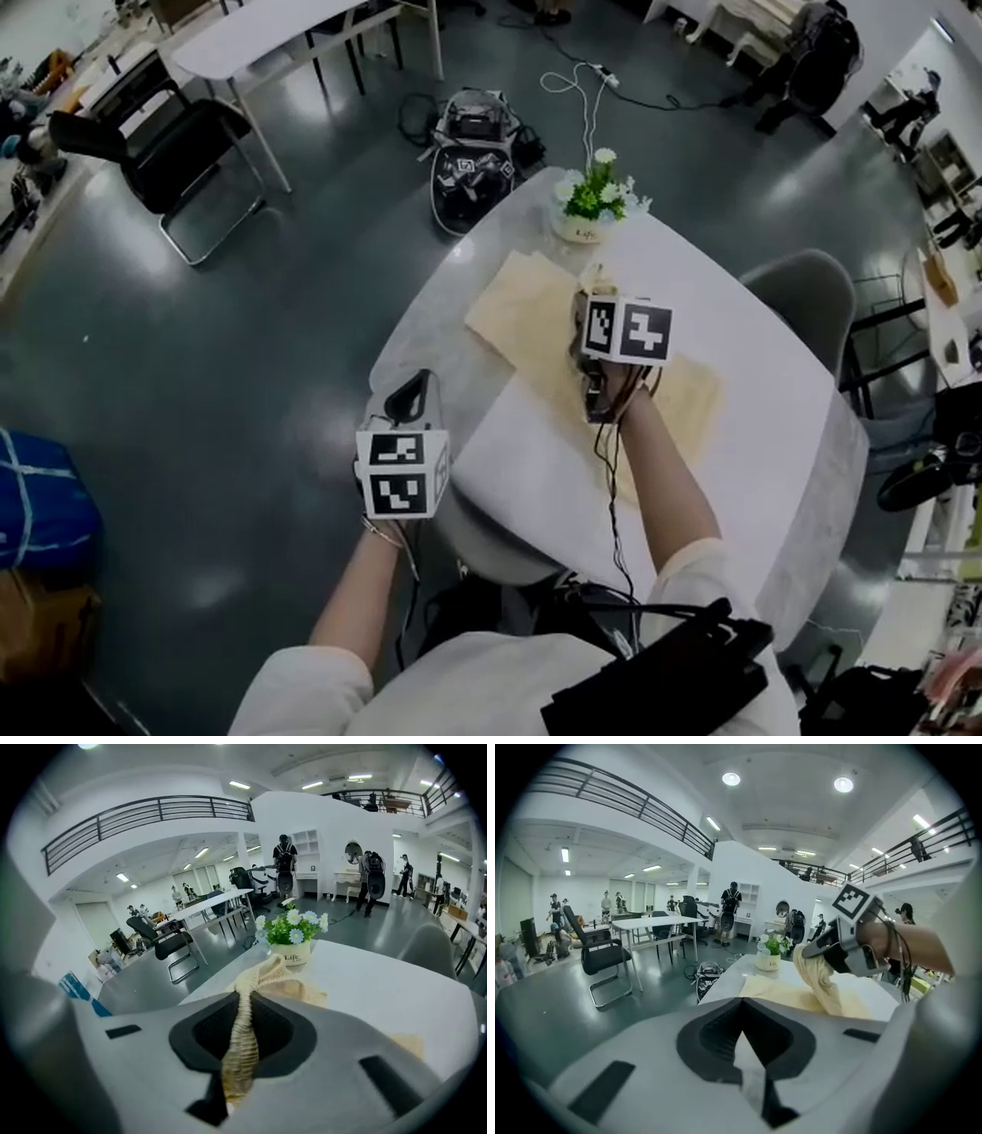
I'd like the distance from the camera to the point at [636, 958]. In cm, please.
168 centimeters.
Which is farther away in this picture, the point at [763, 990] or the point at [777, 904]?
The point at [777, 904].
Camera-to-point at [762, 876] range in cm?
365 centimeters.
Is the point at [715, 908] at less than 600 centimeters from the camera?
Yes.
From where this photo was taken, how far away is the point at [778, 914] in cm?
379 centimeters.
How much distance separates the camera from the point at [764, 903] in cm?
383 centimeters.
